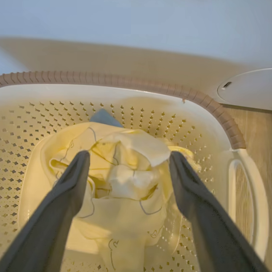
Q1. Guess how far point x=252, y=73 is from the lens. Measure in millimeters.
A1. About 230 mm.

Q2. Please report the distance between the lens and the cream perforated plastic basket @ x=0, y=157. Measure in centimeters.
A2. It's 26.2 cm away.

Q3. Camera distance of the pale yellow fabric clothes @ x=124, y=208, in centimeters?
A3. It's about 20.1 cm away.

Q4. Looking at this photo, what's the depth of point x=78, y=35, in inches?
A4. It's 8.1 in away.

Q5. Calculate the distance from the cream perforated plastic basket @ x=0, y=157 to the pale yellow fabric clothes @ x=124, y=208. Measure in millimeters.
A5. I'd say 180 mm.

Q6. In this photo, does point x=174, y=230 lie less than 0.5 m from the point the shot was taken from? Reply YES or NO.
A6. YES.

